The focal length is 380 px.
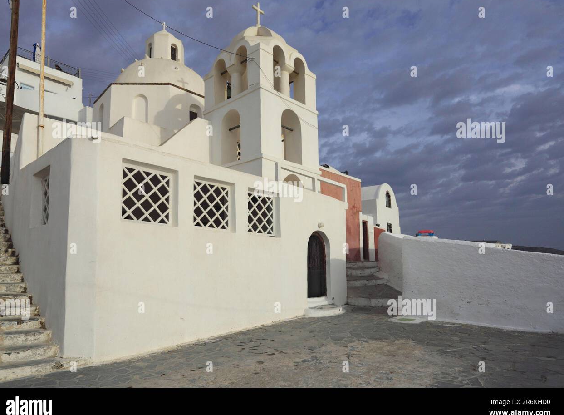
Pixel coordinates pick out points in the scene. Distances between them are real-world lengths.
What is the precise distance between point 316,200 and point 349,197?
633cm

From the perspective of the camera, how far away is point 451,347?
18.8ft

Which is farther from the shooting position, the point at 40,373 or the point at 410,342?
the point at 410,342

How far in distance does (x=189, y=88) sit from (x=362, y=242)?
10.3m

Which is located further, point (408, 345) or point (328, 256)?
point (328, 256)

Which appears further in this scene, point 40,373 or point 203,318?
point 203,318

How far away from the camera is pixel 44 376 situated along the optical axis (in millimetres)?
4441

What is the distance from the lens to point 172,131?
14353mm

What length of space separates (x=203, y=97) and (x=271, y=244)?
38.4 ft

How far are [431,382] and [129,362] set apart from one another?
12.5ft

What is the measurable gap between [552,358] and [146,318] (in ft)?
18.6

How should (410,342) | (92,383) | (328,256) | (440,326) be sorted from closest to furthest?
(92,383) → (410,342) → (440,326) → (328,256)

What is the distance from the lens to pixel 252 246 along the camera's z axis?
7.72 meters

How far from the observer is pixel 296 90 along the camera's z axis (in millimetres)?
13468

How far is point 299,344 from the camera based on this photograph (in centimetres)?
605

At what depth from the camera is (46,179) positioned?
6.31 metres

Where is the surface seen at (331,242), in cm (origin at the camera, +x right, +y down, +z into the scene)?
(131, 93, 1013)

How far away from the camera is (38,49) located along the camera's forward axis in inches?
1016

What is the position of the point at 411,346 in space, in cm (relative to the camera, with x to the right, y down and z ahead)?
(198, 213, 581)

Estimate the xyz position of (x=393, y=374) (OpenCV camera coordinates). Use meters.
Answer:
(1.30, 1.95, 4.42)

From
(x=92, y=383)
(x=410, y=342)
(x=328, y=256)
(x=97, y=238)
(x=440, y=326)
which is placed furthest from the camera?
(x=328, y=256)

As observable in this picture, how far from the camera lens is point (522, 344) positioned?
5.85 metres

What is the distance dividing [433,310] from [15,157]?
383 inches
